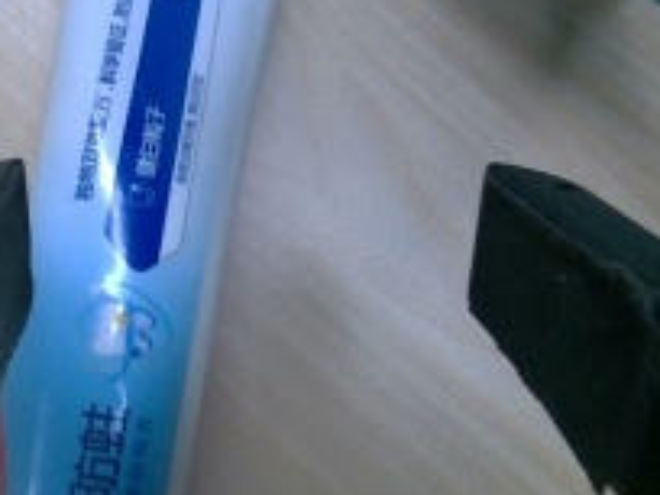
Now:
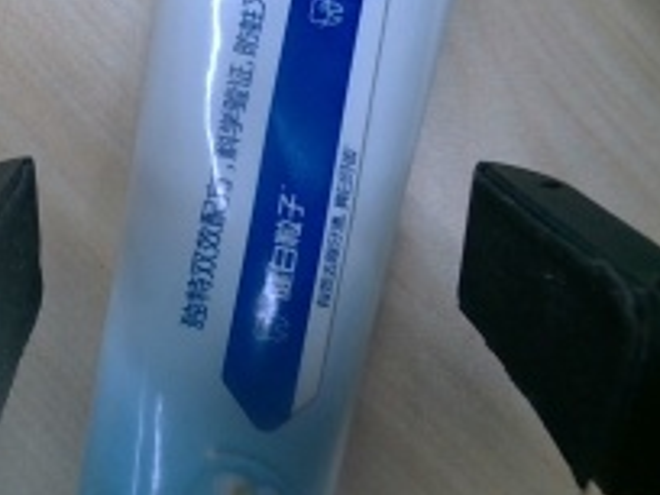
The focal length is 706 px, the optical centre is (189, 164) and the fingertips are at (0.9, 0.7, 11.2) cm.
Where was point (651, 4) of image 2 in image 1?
out of view
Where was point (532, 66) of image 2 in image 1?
[352, 39]
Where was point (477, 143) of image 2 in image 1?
[317, 97]
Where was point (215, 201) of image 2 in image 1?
[98, 112]
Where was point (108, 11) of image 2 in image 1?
[31, 15]
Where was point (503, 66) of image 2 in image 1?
[330, 40]
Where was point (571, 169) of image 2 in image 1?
[388, 113]
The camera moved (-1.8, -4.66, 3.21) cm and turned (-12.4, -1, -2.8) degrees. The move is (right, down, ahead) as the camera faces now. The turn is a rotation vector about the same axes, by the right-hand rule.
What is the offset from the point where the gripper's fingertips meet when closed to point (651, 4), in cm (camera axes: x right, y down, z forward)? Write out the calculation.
Same point in image 1: out of view, so can't triangulate
Depth: about 12.9 cm
Right of the camera = (x - centre x) * depth / focal length = (651 - 189) * 12.9 / 706 = 8.4 cm
Down from the camera = (y - centre y) * depth / focal length = (4 - 164) * 12.9 / 706 = -2.9 cm
Offset = (right, down, depth) - fingertips = (8.4, -2.9, 12.9) - (0.9, 0.7, 11.2) = (7.5, -3.6, 1.7) cm
Between the fingers? no
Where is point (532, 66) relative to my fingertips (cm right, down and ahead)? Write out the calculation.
Same point in image 1: (352, 39)
Lens distortion: small
Without the rotation = (352, 39) rotated by (12.4, 1, 2.8) degrees = (386, -119)
Shift in y = -119 - 66 = -185 px
Pixels from centre = -119 - 164 = -283 px
Depth = (focal length * move down - pixels from centre * move ahead) / shift = (706 * (-4.66) - (-283) * 3.21) / (-185) = (-3289.96 - (-908.43)) / (-185) = -2381.53 / (-185) = 12.9 cm
Right of the camera = (x - centre x) * depth / focal length = (532 - 189) * 12.9 / 706 = 6.3 cm
Down from the camera = (y - centre y) * depth / focal length = (66 - 164) * 12.9 / 706 = -1.8 cm
Offset = (right, down, depth) - fingertips = (6.3, -1.8, 12.9) - (0.9, 0.7, 11.2) = (5.4, -2.5, 1.7) cm
Between the fingers? no
